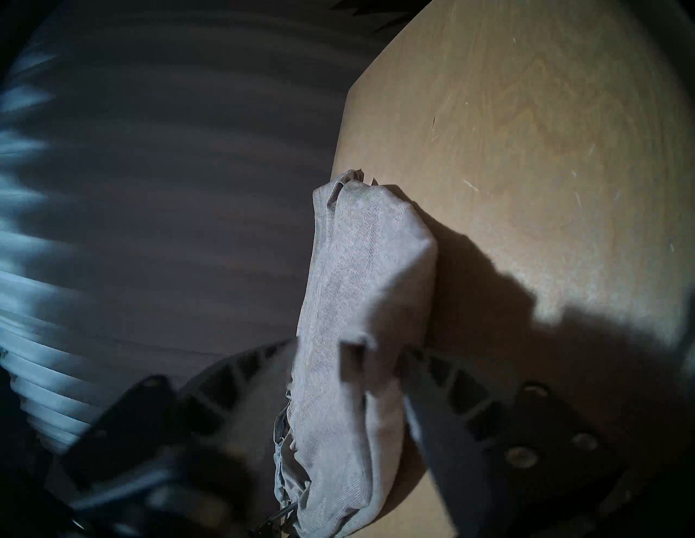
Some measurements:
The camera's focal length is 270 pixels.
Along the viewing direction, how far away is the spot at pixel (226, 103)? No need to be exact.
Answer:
866 mm or so.
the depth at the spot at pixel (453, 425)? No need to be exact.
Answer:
Maybe 62 mm.
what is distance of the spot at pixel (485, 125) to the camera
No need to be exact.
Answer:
It's 119 mm away.
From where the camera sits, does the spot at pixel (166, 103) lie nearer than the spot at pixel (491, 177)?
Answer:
no
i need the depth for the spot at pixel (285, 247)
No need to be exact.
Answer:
Depth: 1106 mm.
